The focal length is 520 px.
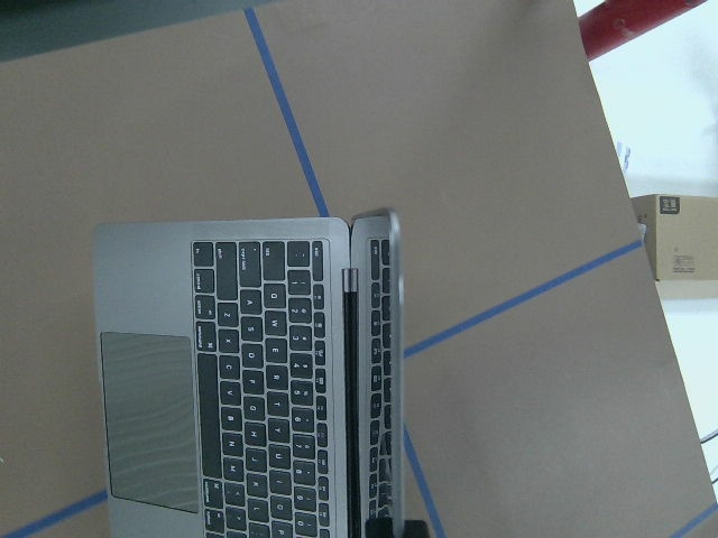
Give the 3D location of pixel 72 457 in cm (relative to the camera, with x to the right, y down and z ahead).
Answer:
(-24.5, 16.0, 44.3)

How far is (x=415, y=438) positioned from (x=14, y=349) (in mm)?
374

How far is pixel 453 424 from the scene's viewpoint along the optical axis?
54.7cm

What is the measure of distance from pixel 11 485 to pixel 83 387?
9.4cm

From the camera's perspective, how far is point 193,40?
48.4 cm

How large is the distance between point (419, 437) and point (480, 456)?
3.07 inches

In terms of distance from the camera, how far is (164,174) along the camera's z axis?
0.474 m

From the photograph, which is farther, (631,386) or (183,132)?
(631,386)

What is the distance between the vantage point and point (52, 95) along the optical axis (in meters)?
0.446

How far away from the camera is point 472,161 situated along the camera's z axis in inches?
22.58

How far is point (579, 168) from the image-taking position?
2.027 ft

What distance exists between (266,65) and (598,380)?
50.7 cm

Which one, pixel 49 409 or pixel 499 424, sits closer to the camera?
pixel 49 409

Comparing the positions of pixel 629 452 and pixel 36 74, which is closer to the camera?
pixel 36 74

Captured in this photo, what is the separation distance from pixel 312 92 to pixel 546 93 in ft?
0.924

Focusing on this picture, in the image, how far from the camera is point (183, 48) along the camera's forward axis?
481 mm

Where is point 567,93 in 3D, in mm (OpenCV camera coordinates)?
(247, -211, 617)

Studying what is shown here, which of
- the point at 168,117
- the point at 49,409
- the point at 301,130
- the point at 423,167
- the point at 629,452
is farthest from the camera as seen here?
the point at 629,452

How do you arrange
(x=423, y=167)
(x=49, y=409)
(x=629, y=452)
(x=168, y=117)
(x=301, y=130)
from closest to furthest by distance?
(x=49, y=409) → (x=168, y=117) → (x=301, y=130) → (x=423, y=167) → (x=629, y=452)

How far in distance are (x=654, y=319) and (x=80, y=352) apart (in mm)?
636

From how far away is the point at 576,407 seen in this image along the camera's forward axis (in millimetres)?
599

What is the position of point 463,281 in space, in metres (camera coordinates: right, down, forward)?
(0.113, 0.012, 0.562)

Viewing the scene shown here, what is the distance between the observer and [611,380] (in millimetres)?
618
